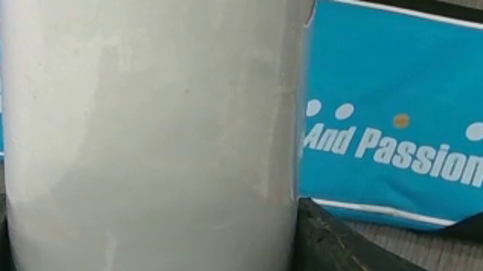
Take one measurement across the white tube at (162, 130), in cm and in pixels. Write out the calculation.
Real size ≈ 5.4 cm
Edge pixels: (5, 130), (297, 130)
Size in the image = 297 - 5 = 292 px
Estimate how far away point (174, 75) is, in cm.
9.7
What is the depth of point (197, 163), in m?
0.102
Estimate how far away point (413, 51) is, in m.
0.342
